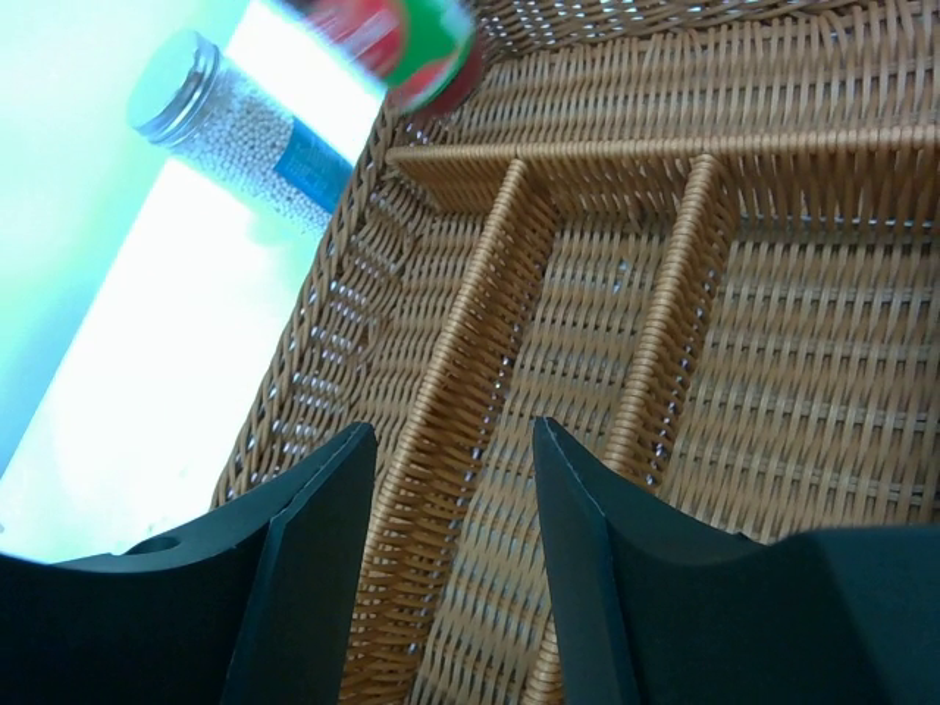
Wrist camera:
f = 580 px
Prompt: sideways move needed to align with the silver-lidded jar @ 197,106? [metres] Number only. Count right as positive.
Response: -0.128

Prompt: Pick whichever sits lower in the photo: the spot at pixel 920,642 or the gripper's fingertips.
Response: the spot at pixel 920,642

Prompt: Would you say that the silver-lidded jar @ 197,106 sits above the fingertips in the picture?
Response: yes

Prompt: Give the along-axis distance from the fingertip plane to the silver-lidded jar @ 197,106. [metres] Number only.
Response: 0.192

